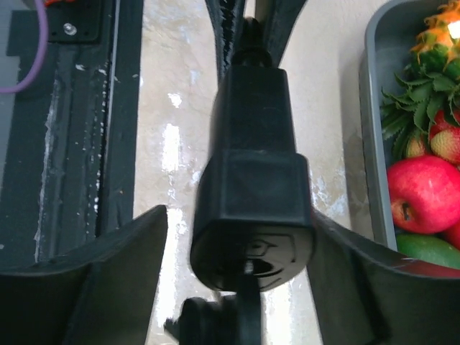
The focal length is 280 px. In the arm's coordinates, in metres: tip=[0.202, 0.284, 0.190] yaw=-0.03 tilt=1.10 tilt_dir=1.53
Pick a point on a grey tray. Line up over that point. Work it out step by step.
Grey tray: pixel (393, 28)
Going straight down, the gripper lands at: (233, 210)
Gap right in the picture ≈ 0.196 m
Gap up in the picture ≈ 0.234 m
Picture right, in the arm's axes = (cos(yaw), sin(yaw)) = (cos(-0.03), sin(-0.03)) = (1.000, -0.030)
Picture up, in the arm's axes = (-sin(yaw), cos(yaw)) = (0.030, 1.000)
Move = gap right × picture right + gap up × picture up = 0.196 × (1.000, -0.030) + 0.234 × (0.030, 1.000) = (0.203, 0.228) m
New position = tip + move = (0.202, 0.284) + (0.203, 0.228) = (0.405, 0.512) m
Distance to move = √(0.203² + 0.228²) = 0.305 m
Lined up to begin with (within 0.02 m)? 0.305 ≥ 0.02, so no
